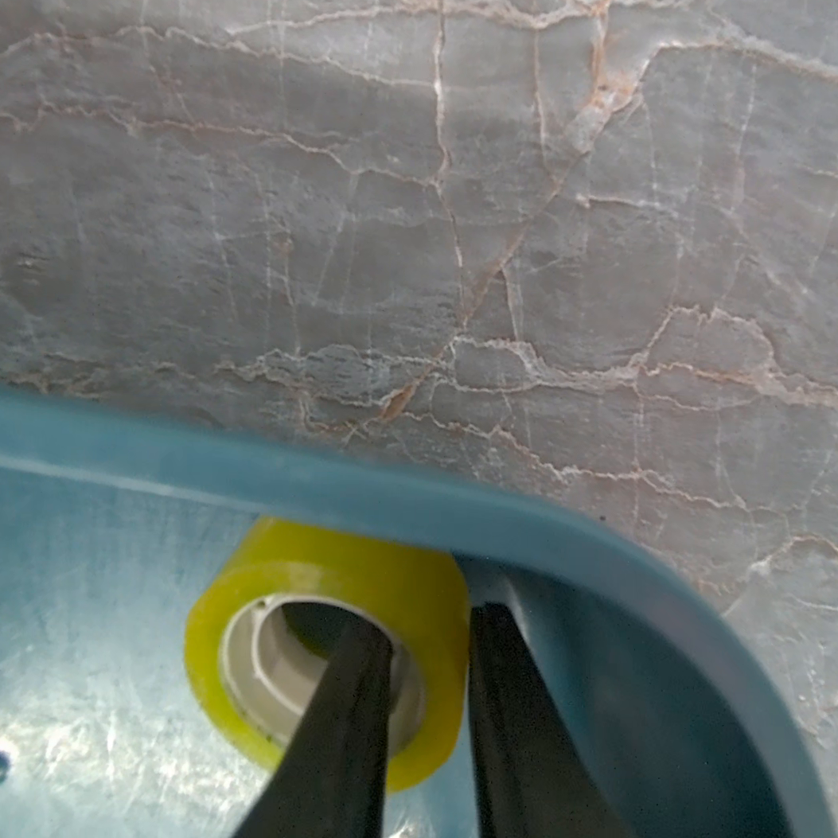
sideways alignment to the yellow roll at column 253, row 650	3.1 centimeters left
